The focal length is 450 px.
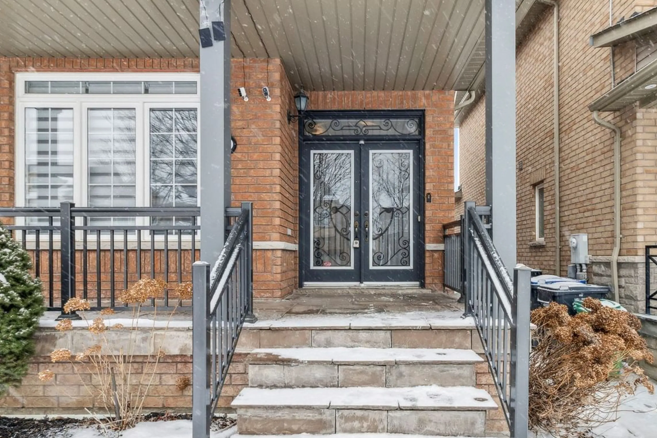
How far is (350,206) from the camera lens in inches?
233

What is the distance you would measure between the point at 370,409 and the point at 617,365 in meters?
2.02

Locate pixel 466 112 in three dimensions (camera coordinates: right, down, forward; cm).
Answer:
(337, -256, 1096)

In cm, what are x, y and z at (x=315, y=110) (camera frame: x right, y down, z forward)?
(-15, -139, 601)

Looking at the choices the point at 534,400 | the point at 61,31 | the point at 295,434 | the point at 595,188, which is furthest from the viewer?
the point at 595,188

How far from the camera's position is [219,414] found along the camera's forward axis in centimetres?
329

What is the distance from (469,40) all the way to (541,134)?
3688 millimetres

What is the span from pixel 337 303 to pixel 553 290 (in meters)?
2.36

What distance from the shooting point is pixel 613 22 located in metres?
5.43

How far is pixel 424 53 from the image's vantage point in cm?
476

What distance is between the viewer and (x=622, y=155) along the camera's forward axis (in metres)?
5.09

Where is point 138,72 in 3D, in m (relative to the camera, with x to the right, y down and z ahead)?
(-2.05, -1.57, 5.20)

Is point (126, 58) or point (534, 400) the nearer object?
point (534, 400)

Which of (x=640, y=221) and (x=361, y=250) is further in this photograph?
(x=361, y=250)

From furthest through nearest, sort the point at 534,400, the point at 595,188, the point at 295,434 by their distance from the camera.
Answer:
the point at 595,188 > the point at 534,400 > the point at 295,434

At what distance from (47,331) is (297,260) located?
10.0ft

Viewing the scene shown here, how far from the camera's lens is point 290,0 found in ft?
12.5

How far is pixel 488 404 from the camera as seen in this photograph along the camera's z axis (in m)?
2.44

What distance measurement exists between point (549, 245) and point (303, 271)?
3.96m

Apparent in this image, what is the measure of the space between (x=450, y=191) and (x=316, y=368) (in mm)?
3658

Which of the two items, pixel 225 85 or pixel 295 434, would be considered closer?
pixel 295 434

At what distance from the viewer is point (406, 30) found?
14.1 ft

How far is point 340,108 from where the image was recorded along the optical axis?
5.96 metres
